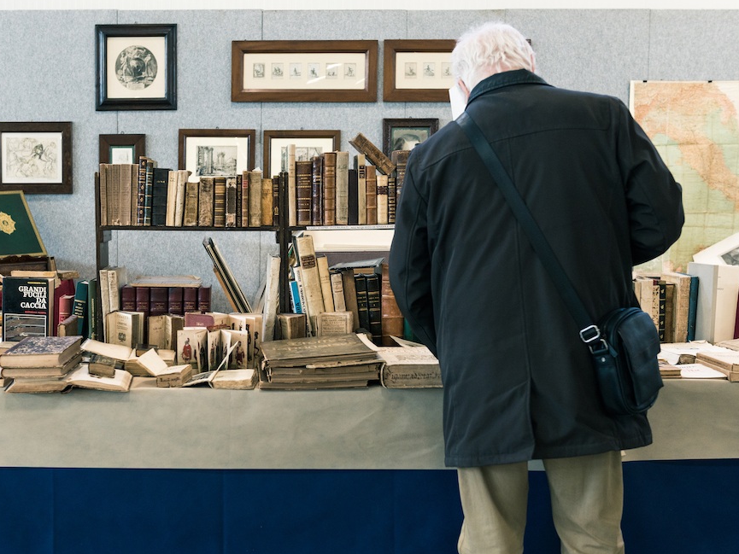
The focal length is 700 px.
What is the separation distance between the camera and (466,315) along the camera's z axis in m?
1.58

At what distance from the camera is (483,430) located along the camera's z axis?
1.55 metres

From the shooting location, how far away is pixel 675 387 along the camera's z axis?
83.4 inches

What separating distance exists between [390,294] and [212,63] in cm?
243

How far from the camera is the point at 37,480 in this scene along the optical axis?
2015 mm

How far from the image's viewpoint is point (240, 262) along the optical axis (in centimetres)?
434

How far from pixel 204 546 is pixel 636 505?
1.29 meters

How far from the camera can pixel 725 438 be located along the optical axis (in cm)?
213

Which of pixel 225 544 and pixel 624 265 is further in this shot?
pixel 225 544

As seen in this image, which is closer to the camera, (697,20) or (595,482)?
(595,482)

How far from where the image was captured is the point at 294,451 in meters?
2.05

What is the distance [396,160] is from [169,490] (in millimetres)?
1323

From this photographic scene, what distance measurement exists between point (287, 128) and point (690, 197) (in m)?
2.47

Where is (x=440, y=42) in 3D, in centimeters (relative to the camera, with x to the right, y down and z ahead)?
(42, -140, 418)

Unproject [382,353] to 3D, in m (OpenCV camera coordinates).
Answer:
(0.04, 0.24, 2.20)

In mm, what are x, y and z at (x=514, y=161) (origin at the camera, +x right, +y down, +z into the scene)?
(319, -254, 1554)

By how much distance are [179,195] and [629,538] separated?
1788 millimetres

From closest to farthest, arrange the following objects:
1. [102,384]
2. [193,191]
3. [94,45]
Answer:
[102,384] → [193,191] → [94,45]

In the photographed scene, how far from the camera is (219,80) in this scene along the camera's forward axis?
13.8ft

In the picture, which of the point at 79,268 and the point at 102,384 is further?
the point at 79,268

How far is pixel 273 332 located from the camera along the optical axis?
2367mm

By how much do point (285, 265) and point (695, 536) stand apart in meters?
1.53

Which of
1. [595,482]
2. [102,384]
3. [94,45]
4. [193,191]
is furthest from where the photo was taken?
[94,45]
